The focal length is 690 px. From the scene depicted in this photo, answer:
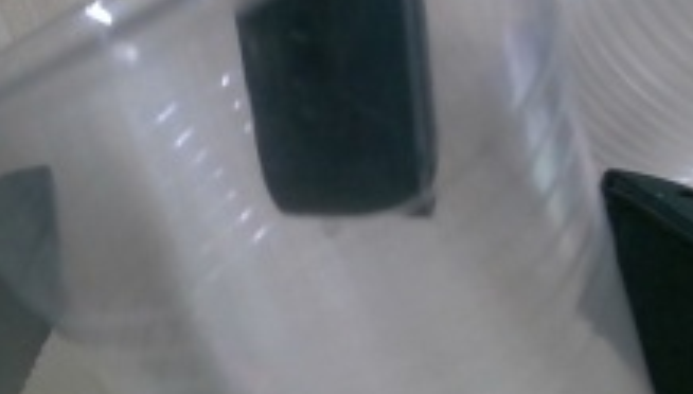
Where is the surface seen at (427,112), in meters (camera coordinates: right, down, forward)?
(0.010, -0.011, 0.094)

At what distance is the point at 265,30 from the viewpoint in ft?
0.291

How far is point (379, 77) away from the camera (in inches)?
3.55

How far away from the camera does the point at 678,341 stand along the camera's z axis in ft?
0.295

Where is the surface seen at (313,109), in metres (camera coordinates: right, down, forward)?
(-0.005, -0.012, 0.094)

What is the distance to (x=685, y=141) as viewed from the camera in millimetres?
189

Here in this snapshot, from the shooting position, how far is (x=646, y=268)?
0.095 metres

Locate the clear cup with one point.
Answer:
(255,306)

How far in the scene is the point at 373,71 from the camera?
0.090m

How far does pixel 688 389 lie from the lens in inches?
3.51

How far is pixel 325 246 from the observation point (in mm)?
176
